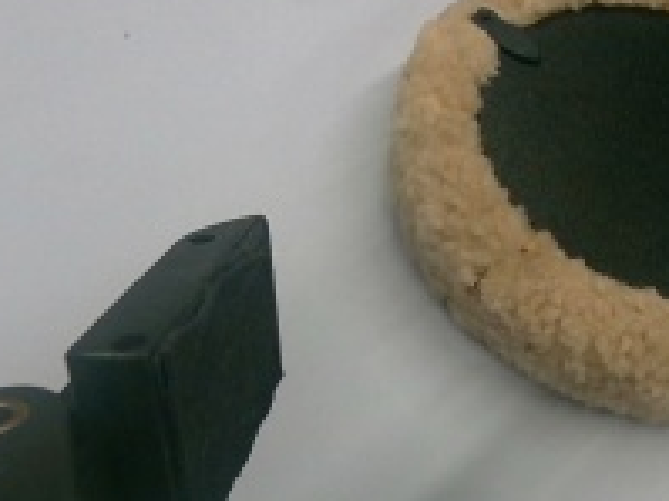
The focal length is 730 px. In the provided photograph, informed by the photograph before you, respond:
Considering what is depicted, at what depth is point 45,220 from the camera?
0.611 ft

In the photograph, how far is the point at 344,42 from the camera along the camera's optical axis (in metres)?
0.220

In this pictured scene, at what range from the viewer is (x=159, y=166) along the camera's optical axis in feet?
0.640

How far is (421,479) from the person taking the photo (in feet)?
0.498

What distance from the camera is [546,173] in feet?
0.537

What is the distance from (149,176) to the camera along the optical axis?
0.193 meters

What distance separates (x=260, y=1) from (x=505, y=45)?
0.081 metres

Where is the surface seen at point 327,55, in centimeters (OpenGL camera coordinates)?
(-0.1, 5.6, -21.7)

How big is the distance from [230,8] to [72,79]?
1.92 inches

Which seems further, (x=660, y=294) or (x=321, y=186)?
(x=321, y=186)

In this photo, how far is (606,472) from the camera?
151 millimetres

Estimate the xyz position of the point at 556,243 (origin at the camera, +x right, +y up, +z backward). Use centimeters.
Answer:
(4.8, 0.2, -15.3)

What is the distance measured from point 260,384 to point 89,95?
131 mm

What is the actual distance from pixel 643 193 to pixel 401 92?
0.204ft

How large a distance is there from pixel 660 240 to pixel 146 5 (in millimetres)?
158

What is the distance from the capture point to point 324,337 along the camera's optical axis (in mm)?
170

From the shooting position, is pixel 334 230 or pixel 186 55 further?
pixel 186 55

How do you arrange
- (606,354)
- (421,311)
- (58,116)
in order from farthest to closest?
(58,116) > (421,311) > (606,354)

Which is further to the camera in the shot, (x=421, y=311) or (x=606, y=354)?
(x=421, y=311)

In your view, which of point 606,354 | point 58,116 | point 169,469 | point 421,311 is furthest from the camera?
point 58,116

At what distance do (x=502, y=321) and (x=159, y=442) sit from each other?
0.292ft

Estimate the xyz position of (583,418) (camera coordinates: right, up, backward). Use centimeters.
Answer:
(5.7, -3.8, -15.8)

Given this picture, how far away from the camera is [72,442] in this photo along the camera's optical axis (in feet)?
0.250
